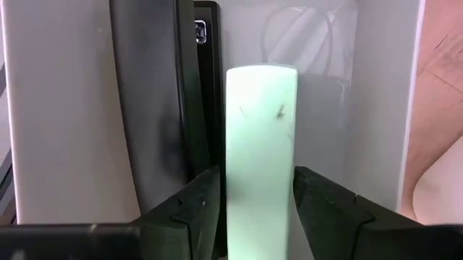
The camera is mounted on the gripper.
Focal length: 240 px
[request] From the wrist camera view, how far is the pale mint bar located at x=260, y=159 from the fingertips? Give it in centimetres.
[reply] 1.7 centimetres
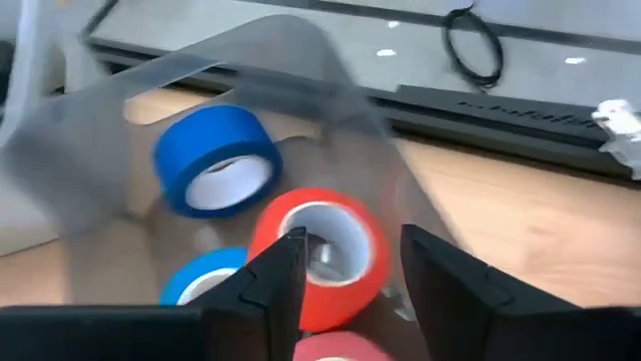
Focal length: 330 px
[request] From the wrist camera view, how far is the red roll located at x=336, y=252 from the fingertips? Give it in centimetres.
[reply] 4.6 centimetres
